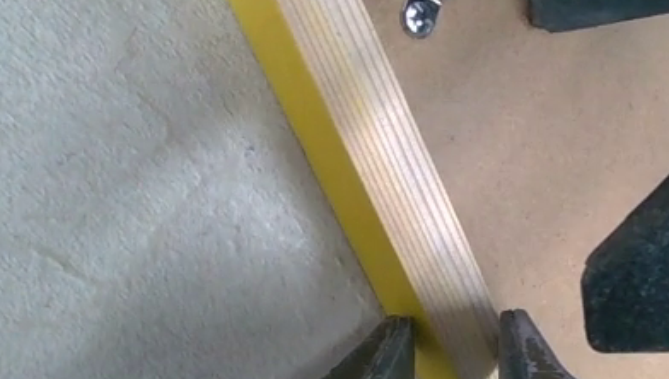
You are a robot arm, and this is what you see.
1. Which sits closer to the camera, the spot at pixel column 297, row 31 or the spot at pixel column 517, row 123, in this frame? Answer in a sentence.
Of the spot at pixel column 517, row 123 and the spot at pixel column 297, row 31, the one nearer the lens is the spot at pixel column 297, row 31.
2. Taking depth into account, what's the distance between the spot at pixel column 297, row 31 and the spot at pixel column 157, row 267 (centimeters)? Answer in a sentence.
In the real scene, the spot at pixel column 297, row 31 and the spot at pixel column 157, row 267 are separated by 4.8 cm, point to point.
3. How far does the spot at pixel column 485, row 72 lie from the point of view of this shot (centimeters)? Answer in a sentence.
Seen from the camera, the spot at pixel column 485, row 72 lies at a depth of 15.5 cm.
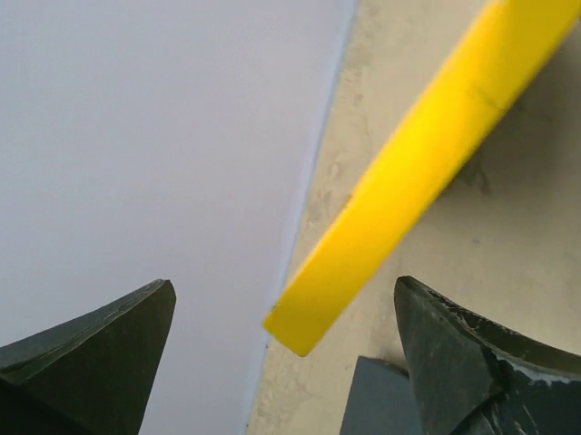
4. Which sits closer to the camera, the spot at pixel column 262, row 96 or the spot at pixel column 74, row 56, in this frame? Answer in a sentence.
Of the spot at pixel column 74, row 56 and the spot at pixel column 262, row 96, the one nearer the lens is the spot at pixel column 74, row 56.
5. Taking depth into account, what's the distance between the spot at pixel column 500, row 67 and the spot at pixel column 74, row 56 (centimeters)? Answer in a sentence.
In the real scene, the spot at pixel column 500, row 67 and the spot at pixel column 74, row 56 are separated by 57.6 cm, point to point.
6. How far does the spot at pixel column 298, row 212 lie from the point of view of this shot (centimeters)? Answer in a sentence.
Seen from the camera, the spot at pixel column 298, row 212 lies at a depth of 71.4 cm.
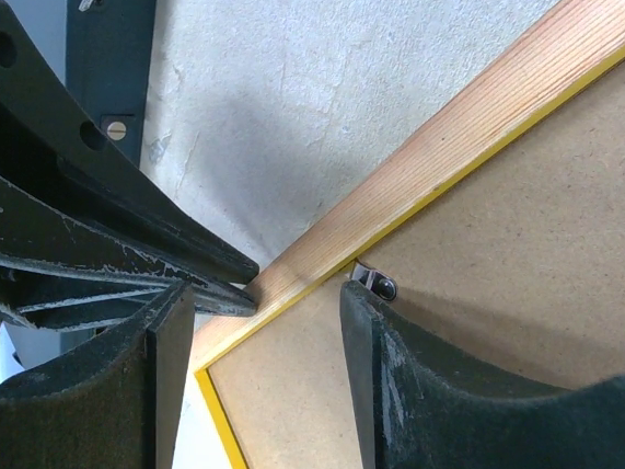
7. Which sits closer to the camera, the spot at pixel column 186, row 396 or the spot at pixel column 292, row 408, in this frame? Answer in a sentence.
Of the spot at pixel column 292, row 408 and the spot at pixel column 186, row 396, the one nearer the lens is the spot at pixel column 292, row 408.
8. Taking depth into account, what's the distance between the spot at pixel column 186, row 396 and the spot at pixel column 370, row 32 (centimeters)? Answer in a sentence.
In the real scene, the spot at pixel column 186, row 396 and the spot at pixel column 370, row 32 are separated by 21.3 cm, point to point.
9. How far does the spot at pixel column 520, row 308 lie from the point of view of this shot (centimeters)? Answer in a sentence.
Seen from the camera, the spot at pixel column 520, row 308 lies at a depth of 12.1 cm.
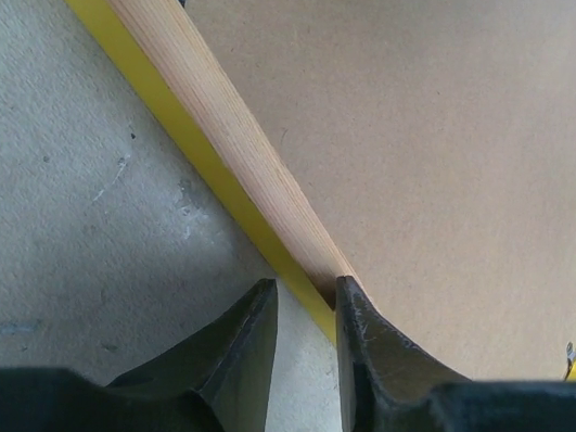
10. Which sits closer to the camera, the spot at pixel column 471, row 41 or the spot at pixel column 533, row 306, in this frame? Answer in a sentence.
Of the spot at pixel column 533, row 306 and the spot at pixel column 471, row 41, the one nearer the lens is the spot at pixel column 471, row 41.
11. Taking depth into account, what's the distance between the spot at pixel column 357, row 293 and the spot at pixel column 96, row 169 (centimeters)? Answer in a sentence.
In the real scene, the spot at pixel column 357, row 293 and the spot at pixel column 96, row 169 are separated by 7.4 cm, point to point.
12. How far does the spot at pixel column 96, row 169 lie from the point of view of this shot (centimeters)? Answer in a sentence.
Seen from the camera, the spot at pixel column 96, row 169 lies at a depth of 12.1 cm.
